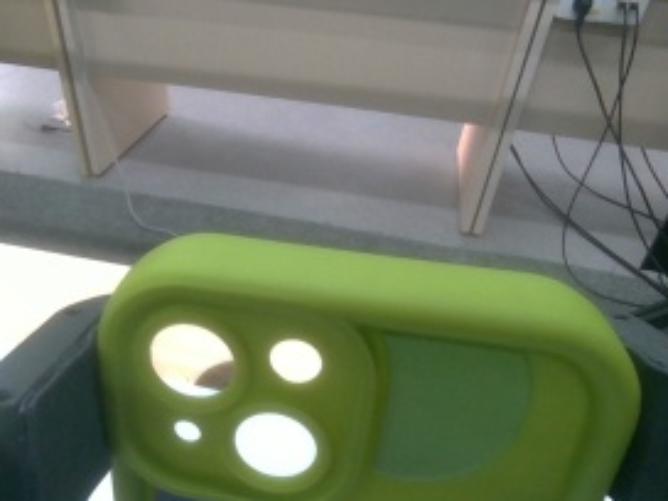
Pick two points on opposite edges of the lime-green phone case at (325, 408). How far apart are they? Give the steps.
Actual size ≈ 7.7 cm
Edges: (106, 408), (637, 408)
Size in pixels = 637 - 106 = 531 px
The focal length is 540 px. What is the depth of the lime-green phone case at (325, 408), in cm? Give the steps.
Distance from the camera = focal length · actual size / size in pixels = 540 · 7.7 / 531 = 7.8 cm
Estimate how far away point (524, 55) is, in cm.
123.6
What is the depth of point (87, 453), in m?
0.079
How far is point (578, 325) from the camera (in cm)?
7.0
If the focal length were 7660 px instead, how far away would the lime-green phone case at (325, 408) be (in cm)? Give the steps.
Distance from the camera = focal length · actual size / size in pixels = 7660 · 7.7 / 531 = 111.1 cm
